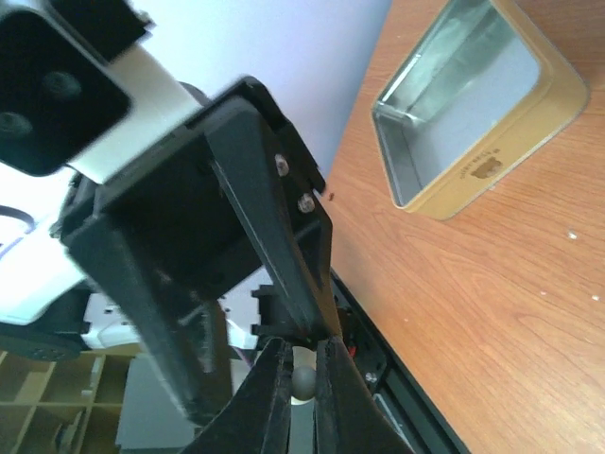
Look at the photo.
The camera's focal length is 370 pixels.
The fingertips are 24.9 cm off the table.
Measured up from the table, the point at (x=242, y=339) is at 16.7 cm.
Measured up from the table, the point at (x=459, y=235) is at 0.0 cm.
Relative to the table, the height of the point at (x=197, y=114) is 28.5 cm.
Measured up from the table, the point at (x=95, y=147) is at 31.5 cm.
